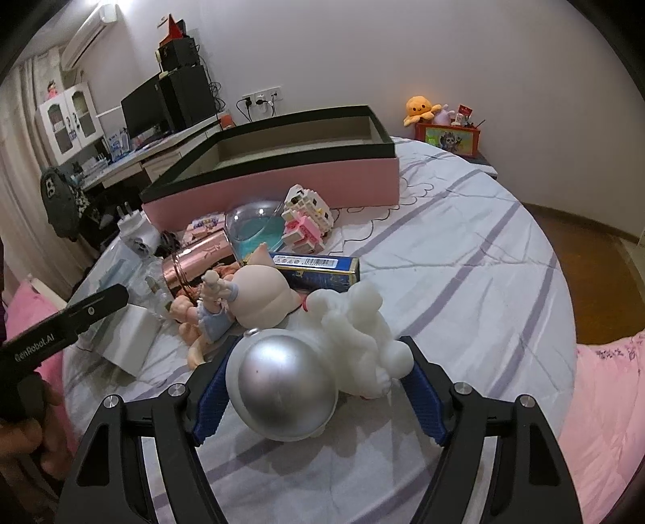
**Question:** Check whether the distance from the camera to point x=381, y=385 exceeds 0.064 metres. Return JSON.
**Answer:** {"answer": true}

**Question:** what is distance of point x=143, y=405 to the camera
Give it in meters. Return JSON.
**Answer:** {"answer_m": 0.062}

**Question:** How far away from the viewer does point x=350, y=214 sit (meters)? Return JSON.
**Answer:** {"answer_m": 0.214}

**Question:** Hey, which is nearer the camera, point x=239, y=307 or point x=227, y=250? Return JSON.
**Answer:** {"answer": "point x=239, y=307"}

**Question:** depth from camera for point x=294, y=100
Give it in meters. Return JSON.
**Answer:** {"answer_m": 1.147}

